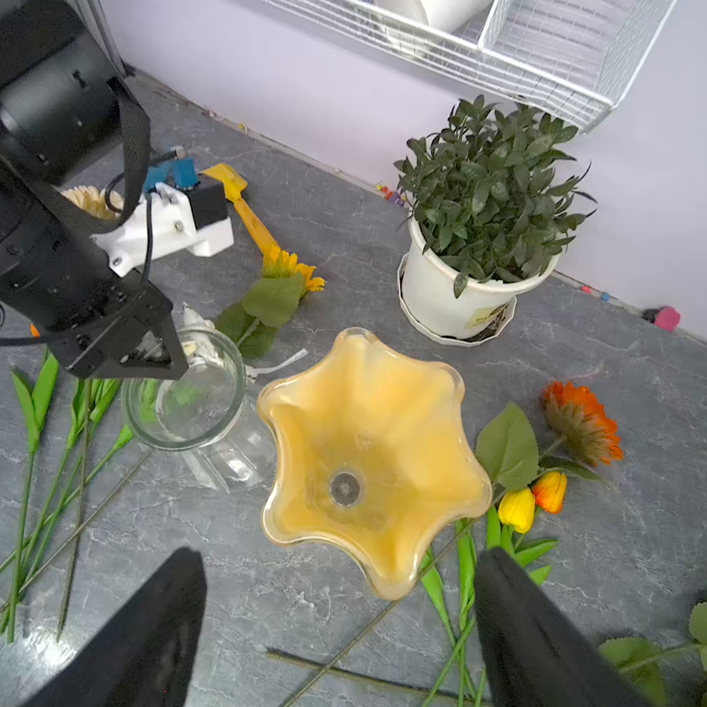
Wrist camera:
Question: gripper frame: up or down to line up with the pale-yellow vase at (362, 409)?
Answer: Down.

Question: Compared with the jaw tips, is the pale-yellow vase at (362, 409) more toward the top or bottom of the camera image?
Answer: Top.

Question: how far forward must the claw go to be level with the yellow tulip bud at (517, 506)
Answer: 0.25 m.

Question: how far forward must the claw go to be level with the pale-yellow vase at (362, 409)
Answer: 0.20 m.

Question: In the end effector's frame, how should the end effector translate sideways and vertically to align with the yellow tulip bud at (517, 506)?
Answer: Right by 0.19 m, then down by 0.25 m.

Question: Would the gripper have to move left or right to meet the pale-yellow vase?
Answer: Right.

